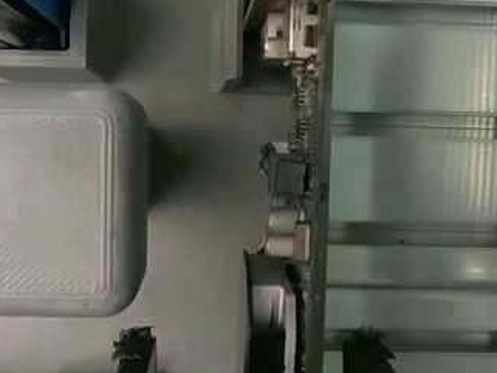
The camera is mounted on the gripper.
Of pixel (76,5) and the gpu at (283,185), the shallower in depth is the gpu at (283,185).
The depth of pixel (306,78) is 14.1 cm.
Measured from the camera, the closer of pixel (238,197) and pixel (16,162) is pixel (16,162).
The camera's distance to pixel (326,299) comes out to 22.3 cm.
The camera depth at pixel (359,141) is 22.1 cm.
